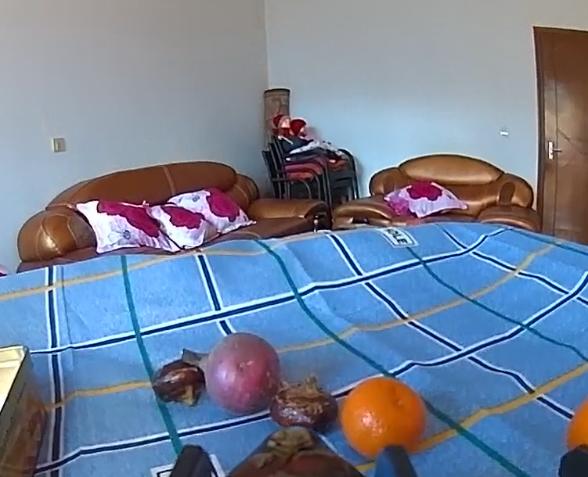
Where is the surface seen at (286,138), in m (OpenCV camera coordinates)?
(-0.069, -0.904, 4.257)

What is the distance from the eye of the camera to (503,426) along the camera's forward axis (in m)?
0.251

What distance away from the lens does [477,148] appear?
400.0 cm

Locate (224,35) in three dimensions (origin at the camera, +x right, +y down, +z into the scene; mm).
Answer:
(-622, -1900, 4117)

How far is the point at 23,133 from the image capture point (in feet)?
8.169

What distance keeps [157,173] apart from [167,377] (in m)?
3.067

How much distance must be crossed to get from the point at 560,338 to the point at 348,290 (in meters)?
0.212

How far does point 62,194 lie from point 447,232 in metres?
2.669

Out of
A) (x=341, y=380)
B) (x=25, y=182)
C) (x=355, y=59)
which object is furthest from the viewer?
(x=355, y=59)

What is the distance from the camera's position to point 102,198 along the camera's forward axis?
273.7cm

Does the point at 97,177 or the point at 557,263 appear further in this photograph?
the point at 97,177

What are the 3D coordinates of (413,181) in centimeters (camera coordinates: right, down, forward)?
(97.0, -49.3, 383.5)

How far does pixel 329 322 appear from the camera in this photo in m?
0.429

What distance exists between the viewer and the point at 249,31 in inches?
174.35

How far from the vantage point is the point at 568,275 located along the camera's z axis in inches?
17.39

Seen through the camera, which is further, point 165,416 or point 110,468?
point 165,416

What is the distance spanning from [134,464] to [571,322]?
380 millimetres

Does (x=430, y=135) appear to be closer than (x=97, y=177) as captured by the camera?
No

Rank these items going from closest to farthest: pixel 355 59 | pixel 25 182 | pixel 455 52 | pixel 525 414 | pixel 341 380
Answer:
pixel 525 414 < pixel 341 380 < pixel 25 182 < pixel 455 52 < pixel 355 59

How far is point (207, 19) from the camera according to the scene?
3903 mm

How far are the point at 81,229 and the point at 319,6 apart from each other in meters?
3.329

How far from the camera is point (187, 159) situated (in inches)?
147.79

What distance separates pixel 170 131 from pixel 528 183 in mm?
2868
